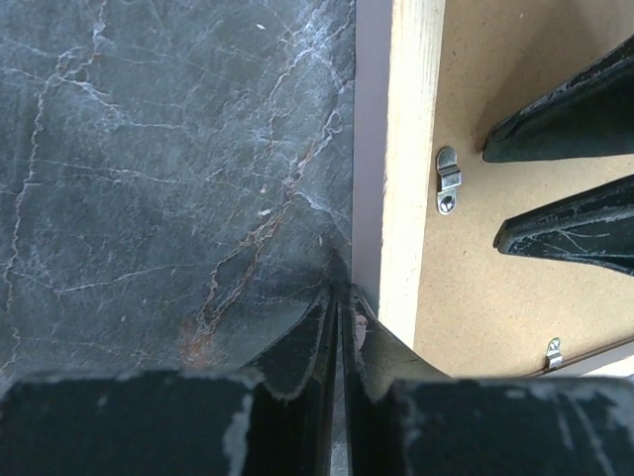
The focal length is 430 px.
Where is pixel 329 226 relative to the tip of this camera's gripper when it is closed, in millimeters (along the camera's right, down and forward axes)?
(-3, -23, -8)

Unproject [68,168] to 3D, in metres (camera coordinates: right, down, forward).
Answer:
(-0.061, -0.017, 0.109)

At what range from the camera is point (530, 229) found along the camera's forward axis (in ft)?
0.359

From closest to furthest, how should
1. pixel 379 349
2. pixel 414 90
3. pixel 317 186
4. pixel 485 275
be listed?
pixel 379 349, pixel 414 90, pixel 317 186, pixel 485 275

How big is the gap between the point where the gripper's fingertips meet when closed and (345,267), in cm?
0.9

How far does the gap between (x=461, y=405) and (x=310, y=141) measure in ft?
0.348

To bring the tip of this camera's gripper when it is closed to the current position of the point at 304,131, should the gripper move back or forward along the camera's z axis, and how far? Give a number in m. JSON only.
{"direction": "back", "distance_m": 0.023}

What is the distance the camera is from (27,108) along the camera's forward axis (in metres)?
0.101

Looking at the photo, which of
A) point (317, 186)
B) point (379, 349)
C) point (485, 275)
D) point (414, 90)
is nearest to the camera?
point (379, 349)

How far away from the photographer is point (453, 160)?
0.446 ft

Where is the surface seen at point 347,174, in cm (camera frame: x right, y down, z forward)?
(1.0, -2.0, 13.6)

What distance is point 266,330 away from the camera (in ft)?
0.488

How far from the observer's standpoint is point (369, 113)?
120 millimetres

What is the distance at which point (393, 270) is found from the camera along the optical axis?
5.18 inches

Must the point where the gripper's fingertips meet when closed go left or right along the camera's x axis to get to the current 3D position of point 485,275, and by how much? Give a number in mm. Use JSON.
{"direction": "right", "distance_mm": 58}

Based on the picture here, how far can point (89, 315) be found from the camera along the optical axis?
0.125m

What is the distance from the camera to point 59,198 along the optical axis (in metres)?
0.111

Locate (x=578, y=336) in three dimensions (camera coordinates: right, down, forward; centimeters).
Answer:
(12.9, 4.9, 20.2)

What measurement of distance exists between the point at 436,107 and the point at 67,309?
0.121 meters

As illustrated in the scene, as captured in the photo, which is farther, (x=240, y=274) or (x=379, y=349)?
(x=240, y=274)

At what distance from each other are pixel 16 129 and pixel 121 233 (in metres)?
0.033

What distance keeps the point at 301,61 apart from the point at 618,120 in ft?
0.301

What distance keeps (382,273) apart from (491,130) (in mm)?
57

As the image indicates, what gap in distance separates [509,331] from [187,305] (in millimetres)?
135

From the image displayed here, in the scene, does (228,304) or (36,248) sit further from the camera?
(228,304)

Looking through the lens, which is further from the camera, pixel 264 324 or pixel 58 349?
pixel 264 324

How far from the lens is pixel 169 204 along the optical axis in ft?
0.397
